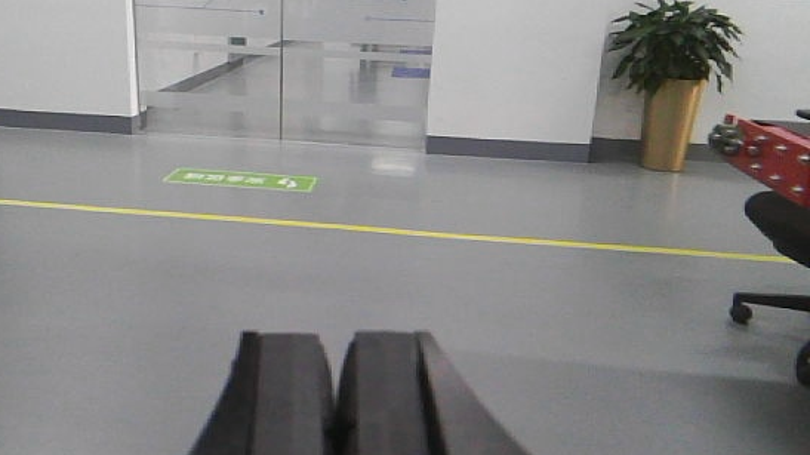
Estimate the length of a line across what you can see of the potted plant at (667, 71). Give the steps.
True span: about 91.9 cm
Edge pixels: (648, 166), (682, 2)
Apparent span = sqrt((682 - 648)^2 + (166 - 2)^2) = 167 px
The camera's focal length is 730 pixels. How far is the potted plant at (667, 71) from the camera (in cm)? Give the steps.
Distance = focal length * true span / apparent span = 730 * 91.9 / 167 = 401.7 cm
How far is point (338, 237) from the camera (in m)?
2.94
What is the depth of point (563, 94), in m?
4.23
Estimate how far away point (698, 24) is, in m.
3.85
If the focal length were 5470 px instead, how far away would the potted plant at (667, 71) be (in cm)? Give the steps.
Distance = focal length * true span / apparent span = 5470 * 91.9 / 167 = 3010.1 cm
